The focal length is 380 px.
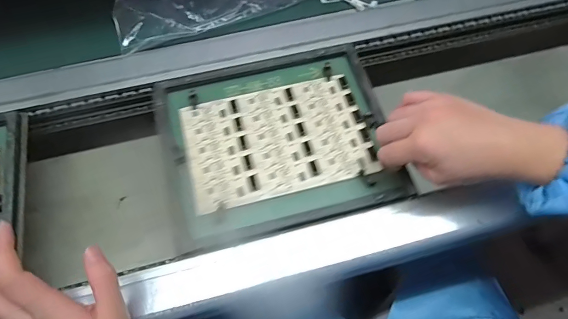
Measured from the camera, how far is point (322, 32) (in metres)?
0.472

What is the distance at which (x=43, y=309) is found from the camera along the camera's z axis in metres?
0.273

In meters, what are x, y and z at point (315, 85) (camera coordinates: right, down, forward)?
(0.037, -0.087, 0.443)

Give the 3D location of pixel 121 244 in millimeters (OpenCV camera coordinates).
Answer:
(-203, 107, 471)

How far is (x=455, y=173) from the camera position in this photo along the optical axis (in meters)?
0.319

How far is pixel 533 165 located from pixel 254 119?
26.7 centimetres

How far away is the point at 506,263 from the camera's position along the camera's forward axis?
1.171 meters

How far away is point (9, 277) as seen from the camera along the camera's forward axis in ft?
0.867

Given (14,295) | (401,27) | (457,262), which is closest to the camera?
(14,295)

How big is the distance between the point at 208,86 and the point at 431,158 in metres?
0.259

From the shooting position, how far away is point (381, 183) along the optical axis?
38.7 centimetres

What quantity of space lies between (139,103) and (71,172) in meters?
0.142

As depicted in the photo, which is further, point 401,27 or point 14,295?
point 401,27

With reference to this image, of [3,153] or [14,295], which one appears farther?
[3,153]

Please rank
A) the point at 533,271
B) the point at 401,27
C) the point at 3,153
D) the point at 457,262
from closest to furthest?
the point at 3,153 → the point at 401,27 → the point at 457,262 → the point at 533,271

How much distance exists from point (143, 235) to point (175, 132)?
0.524 ft

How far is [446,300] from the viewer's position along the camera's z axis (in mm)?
504

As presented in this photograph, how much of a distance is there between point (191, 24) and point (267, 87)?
0.123 meters

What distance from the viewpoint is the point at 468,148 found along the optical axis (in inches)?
12.24

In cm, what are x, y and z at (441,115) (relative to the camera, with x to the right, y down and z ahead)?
(13.2, -3.7, 31.7)

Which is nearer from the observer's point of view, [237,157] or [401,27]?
[237,157]

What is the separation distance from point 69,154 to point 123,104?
0.132 m

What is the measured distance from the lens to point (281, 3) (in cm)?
49.5
